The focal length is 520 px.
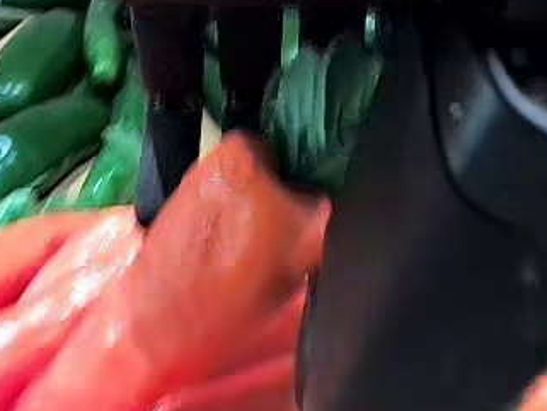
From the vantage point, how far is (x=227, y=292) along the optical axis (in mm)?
106

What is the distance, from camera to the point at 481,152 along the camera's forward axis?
0.051 m

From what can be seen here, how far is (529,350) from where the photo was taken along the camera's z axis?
2.44 inches

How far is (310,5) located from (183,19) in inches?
1.69

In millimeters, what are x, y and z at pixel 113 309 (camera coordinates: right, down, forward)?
(-35, 23, 120)

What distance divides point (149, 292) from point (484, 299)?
0.239 ft

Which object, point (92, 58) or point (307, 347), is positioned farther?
point (92, 58)

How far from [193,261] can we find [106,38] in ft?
0.959

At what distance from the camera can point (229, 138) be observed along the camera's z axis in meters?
0.108

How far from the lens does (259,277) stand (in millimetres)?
103

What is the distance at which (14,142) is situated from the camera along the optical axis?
0.916 ft

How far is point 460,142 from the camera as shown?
0.171 feet

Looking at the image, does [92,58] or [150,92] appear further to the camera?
[92,58]

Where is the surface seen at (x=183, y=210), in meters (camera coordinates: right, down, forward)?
(-0.018, 0.001, 0.108)

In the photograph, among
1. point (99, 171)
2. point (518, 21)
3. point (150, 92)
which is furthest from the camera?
point (99, 171)

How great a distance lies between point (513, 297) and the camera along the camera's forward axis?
5.9 cm
